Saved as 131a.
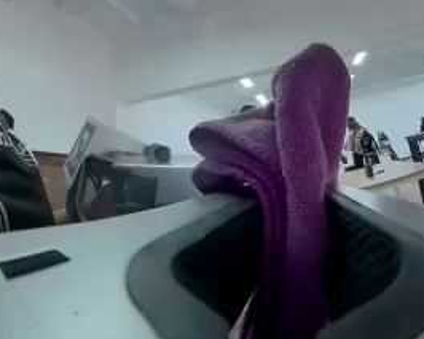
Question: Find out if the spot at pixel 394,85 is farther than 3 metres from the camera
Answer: Yes.

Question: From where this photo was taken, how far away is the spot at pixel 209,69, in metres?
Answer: Around 3.12 metres.

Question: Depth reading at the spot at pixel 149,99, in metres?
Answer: Around 3.59 metres.

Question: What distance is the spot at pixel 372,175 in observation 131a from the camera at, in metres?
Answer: Around 2.11 metres.

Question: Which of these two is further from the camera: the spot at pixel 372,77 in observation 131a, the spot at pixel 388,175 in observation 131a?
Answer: The spot at pixel 372,77 in observation 131a.

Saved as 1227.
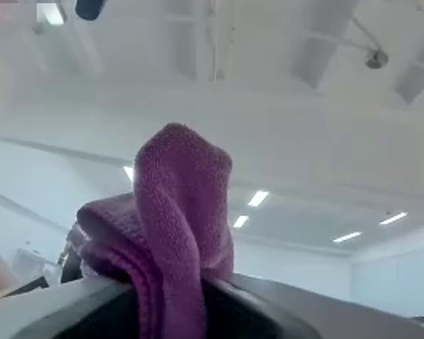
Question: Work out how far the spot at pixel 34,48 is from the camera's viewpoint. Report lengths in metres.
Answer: Around 2.63 metres.

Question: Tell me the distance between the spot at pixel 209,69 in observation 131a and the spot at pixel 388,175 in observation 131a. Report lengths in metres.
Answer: Around 2.53 metres.

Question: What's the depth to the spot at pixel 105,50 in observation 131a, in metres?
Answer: Around 3.50 metres.

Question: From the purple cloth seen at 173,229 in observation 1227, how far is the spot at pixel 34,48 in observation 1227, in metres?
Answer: Around 3.96 metres.

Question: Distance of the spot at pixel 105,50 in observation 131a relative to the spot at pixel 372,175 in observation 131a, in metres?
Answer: Around 4.00 metres.

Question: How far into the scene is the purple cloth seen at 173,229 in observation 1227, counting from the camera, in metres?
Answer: Around 0.10 metres.

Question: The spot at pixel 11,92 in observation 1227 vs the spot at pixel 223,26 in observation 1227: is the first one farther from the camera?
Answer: Yes.

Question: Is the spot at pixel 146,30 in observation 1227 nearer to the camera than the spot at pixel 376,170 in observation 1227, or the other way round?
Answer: The spot at pixel 146,30 in observation 1227.

